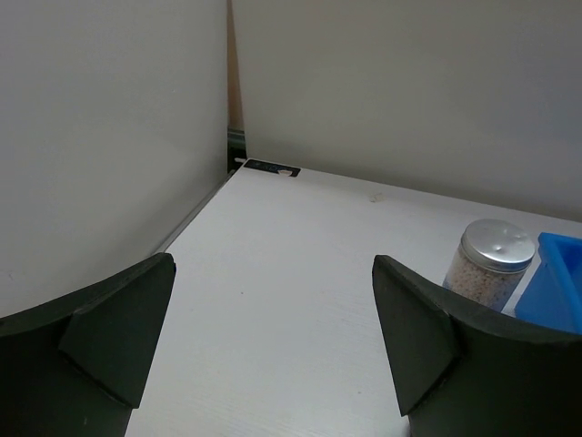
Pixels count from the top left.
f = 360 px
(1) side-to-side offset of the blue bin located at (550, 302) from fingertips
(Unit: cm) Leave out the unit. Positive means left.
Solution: -26.9
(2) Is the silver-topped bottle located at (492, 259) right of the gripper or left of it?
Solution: right
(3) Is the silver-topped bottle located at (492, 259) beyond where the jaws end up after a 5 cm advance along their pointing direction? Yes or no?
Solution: Yes
